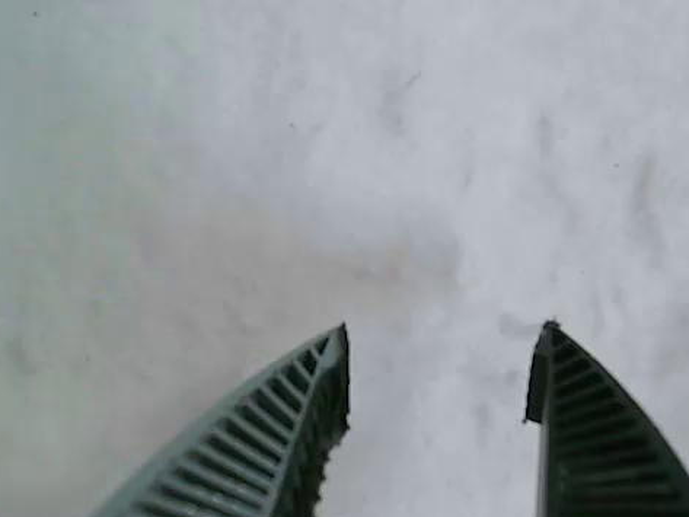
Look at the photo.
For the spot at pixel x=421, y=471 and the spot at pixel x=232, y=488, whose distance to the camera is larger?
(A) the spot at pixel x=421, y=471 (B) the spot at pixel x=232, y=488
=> (A)
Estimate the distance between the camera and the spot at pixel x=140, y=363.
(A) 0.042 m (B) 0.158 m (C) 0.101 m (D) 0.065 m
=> (B)
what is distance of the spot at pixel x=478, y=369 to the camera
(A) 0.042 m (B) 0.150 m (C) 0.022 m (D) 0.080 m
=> (B)
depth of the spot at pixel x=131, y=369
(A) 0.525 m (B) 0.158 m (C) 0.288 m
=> (B)
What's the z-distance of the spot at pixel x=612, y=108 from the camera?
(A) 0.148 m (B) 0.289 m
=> (A)
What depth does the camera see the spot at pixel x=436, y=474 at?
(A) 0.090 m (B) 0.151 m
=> (B)
